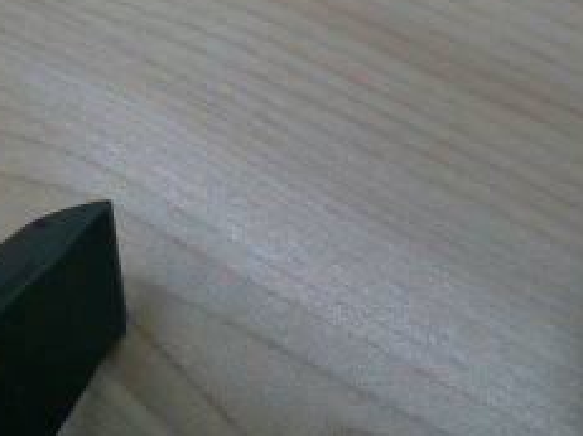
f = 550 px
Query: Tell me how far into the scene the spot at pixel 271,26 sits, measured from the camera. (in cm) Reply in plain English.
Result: The spot at pixel 271,26 appears at a camera distance of 12.4 centimeters.
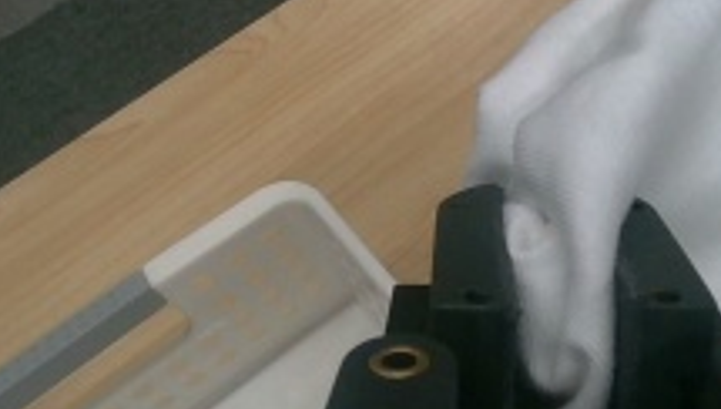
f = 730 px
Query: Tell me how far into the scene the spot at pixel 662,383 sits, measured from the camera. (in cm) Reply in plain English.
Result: The spot at pixel 662,383 appears at a camera distance of 7.2 centimeters.
